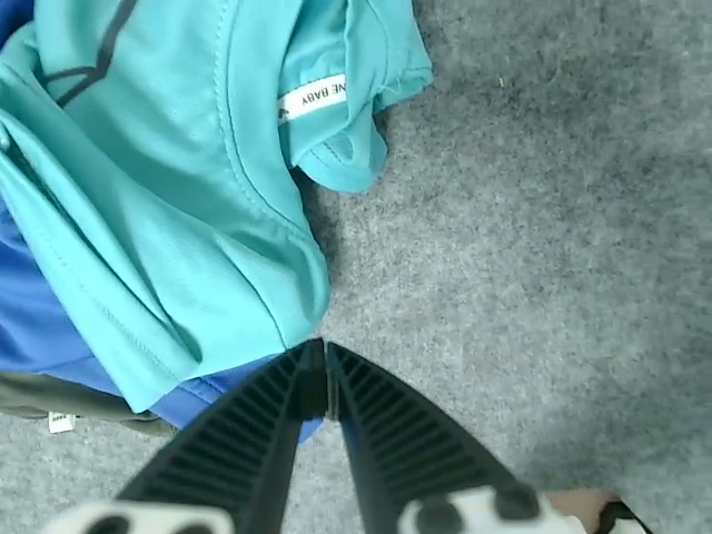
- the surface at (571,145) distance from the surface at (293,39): 12.5 cm
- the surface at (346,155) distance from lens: 19.9 cm
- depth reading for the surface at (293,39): 18.6 cm
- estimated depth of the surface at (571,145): 21.8 cm
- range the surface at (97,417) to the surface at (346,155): 17.3 cm
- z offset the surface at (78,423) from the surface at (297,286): 7.3 cm
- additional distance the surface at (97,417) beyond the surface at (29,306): 5.5 cm
